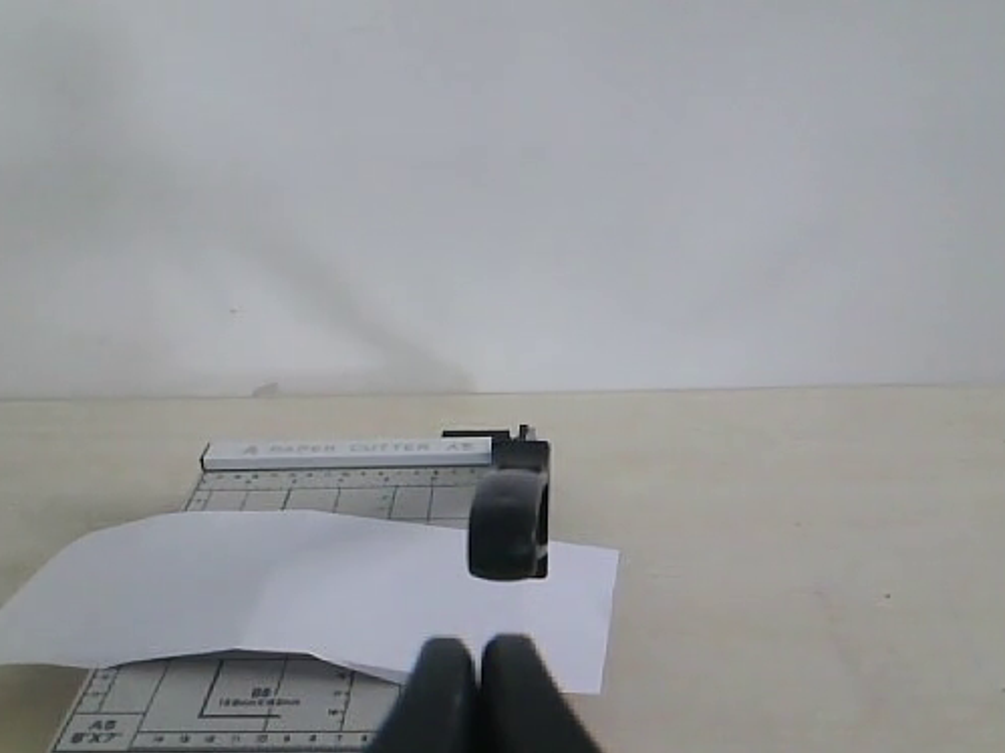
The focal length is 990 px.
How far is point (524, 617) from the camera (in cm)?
44.4
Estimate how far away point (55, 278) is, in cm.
69.6
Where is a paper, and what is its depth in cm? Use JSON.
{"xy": [351, 592], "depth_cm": 46.4}
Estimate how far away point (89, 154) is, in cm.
64.5
